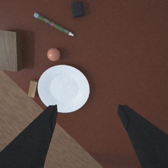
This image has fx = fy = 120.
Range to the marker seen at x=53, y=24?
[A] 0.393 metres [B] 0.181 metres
[A] 0.393 metres
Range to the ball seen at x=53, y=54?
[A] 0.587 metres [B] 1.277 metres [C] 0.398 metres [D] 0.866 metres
[C] 0.398 metres
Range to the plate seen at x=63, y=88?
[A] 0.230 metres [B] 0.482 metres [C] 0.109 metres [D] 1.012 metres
[B] 0.482 metres
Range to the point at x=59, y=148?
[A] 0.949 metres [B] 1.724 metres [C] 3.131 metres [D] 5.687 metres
[B] 1.724 metres
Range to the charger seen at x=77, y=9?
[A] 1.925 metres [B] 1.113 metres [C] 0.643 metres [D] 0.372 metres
[D] 0.372 metres
